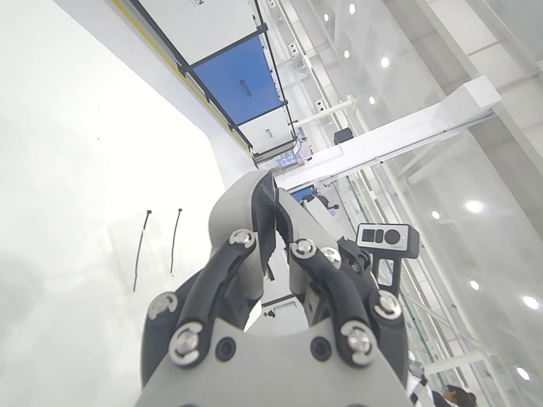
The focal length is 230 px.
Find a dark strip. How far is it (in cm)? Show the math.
Location: (253, 34)
Endpoints: (181, 72), (266, 26)
Size in pixels = √((266 - 181)² + (72 - 26)²) = 97 px
Physical size ≈ 99.9 cm
Distance from the camera = focal length × physical size / size in pixels = 230 × 99.9 / 97 = 236.9 cm
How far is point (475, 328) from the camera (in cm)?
379.8
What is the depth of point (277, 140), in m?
4.149
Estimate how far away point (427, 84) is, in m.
3.160
